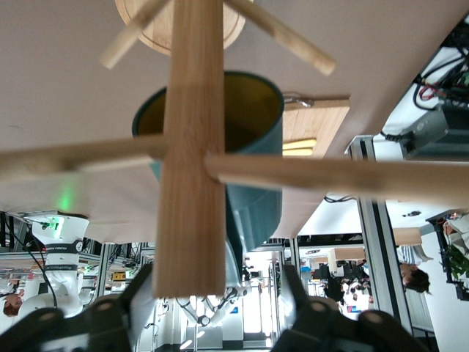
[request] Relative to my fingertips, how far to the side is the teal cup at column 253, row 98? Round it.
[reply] right: 2 cm
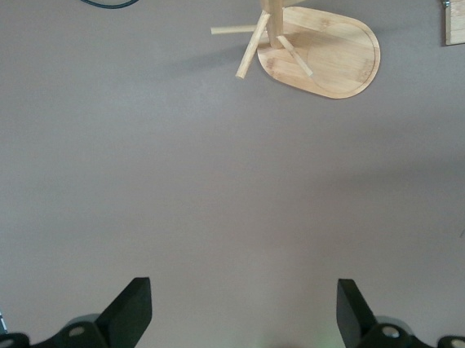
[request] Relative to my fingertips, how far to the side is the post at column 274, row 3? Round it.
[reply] right: 2 cm
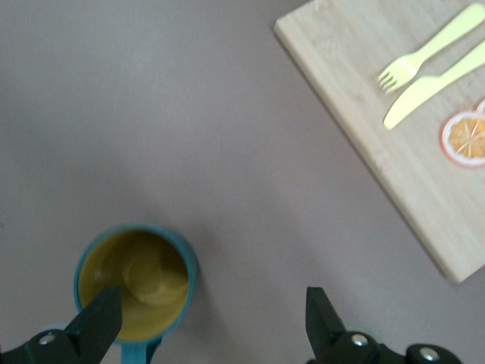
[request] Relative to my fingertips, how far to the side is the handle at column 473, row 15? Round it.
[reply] right: 27 cm
